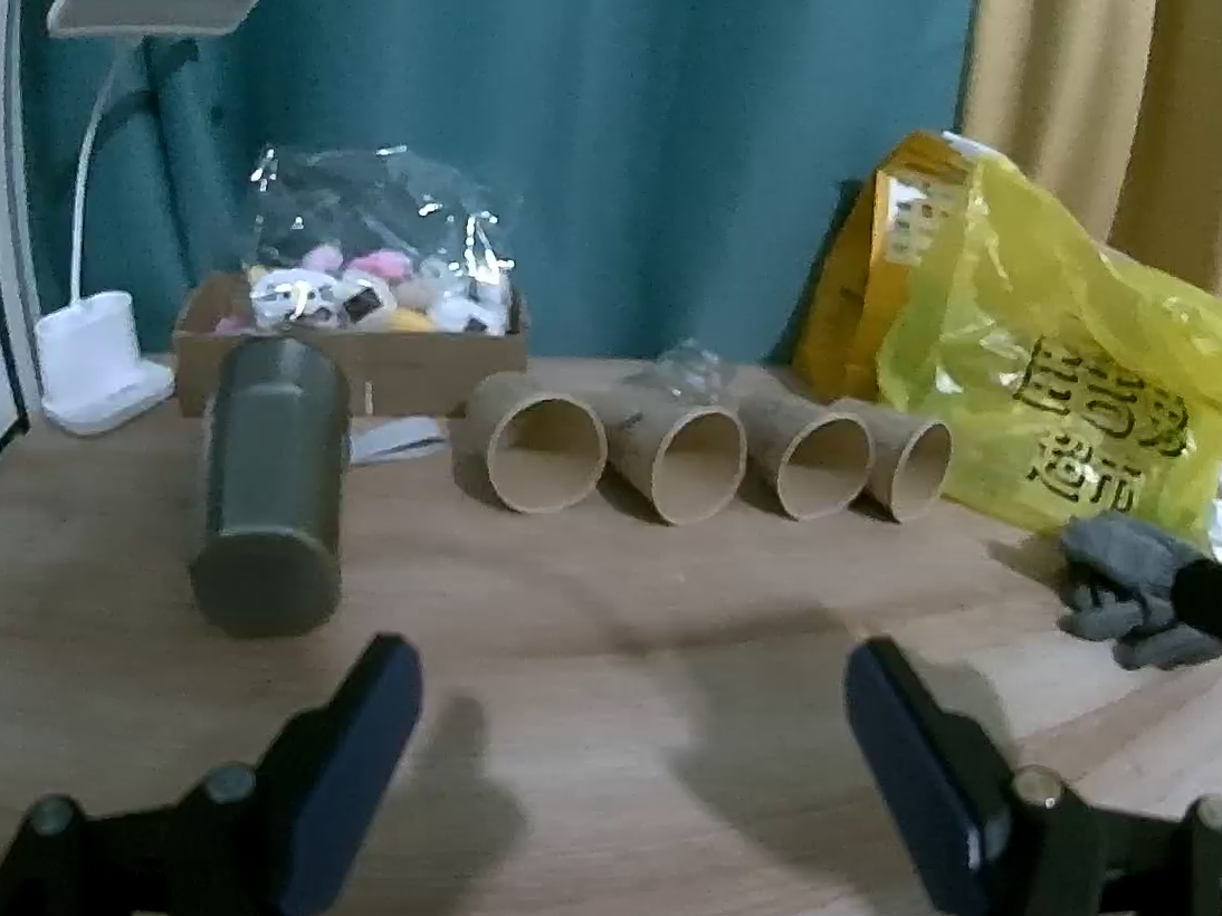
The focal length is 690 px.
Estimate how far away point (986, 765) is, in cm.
7.7
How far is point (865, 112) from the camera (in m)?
0.514
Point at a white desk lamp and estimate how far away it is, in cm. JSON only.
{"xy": [101, 382], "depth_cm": 39.4}
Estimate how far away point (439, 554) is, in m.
0.349
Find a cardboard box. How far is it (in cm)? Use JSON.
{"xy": [398, 372], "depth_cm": 43.9}
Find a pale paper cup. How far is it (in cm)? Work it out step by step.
Location: (702, 448)
Endpoints: (614, 468), (739, 423)
Apparent size = sqrt((739 - 614)^2 + (468 - 423)^2) = 133 px
Real size: about 7.9 cm
Distance from the camera = focal length * real size / apparent size = 690 * 7.9 / 133 = 41.0 cm
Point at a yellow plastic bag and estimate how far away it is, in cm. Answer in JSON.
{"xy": [1087, 382], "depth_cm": 43.7}
